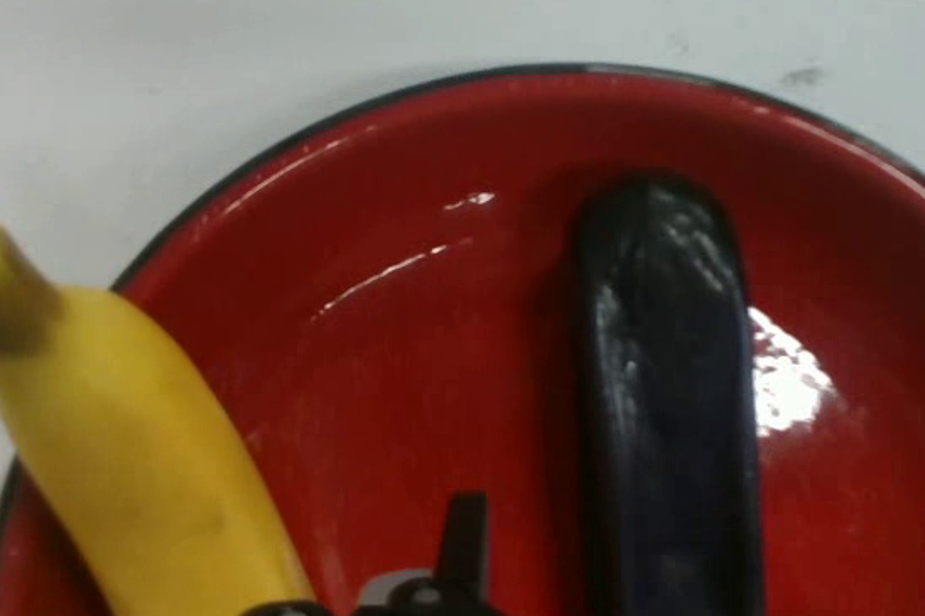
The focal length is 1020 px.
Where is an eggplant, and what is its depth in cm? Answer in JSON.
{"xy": [669, 422], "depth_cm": 22.6}
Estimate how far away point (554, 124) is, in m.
0.245
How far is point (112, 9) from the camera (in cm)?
27.7
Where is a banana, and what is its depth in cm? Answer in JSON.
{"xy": [154, 508], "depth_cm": 19.0}
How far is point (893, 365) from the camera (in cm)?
25.9
